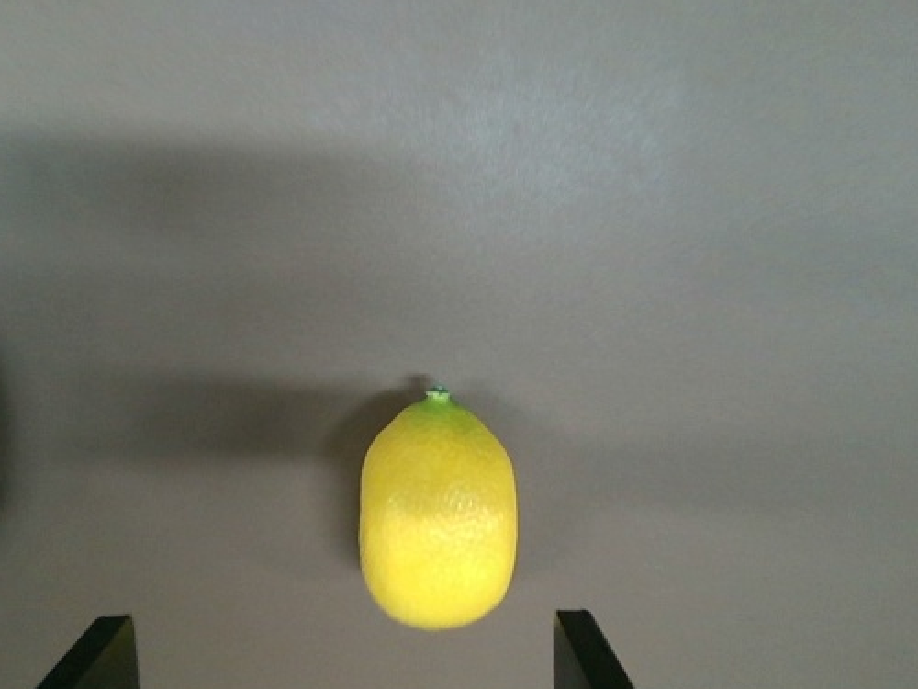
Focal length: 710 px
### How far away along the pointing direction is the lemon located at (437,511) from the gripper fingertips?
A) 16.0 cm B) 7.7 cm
B) 7.7 cm

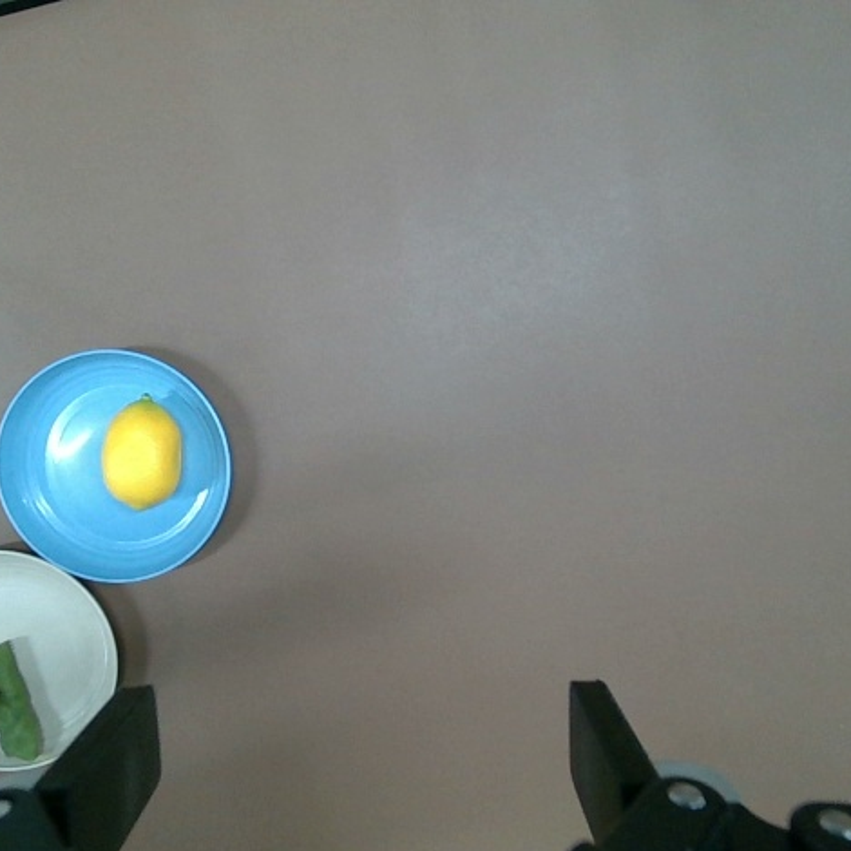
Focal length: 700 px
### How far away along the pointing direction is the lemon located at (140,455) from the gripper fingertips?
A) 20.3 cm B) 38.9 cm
B) 38.9 cm

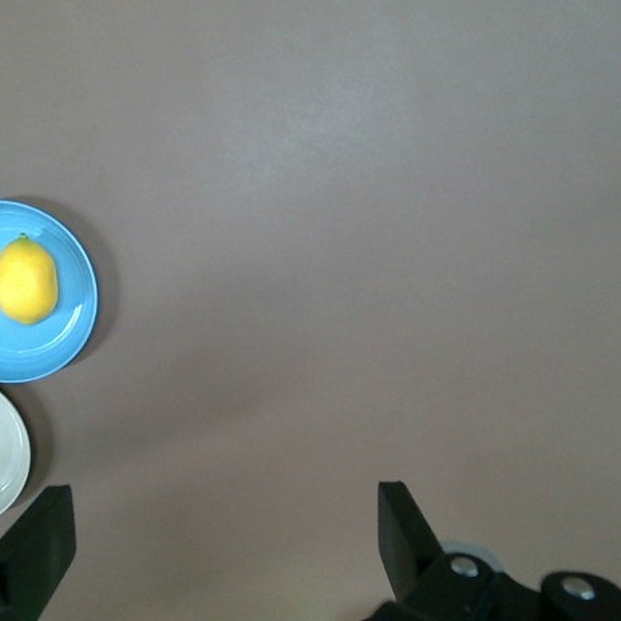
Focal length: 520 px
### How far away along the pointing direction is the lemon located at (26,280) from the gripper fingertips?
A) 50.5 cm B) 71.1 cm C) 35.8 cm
C) 35.8 cm

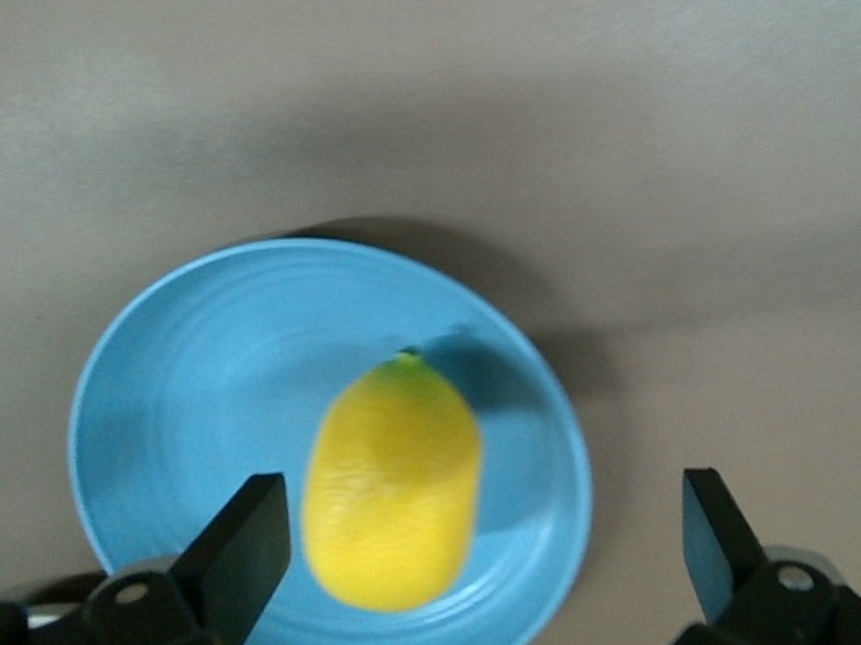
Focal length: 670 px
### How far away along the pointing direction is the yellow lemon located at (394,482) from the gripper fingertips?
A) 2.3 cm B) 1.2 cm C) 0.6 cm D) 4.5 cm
D) 4.5 cm

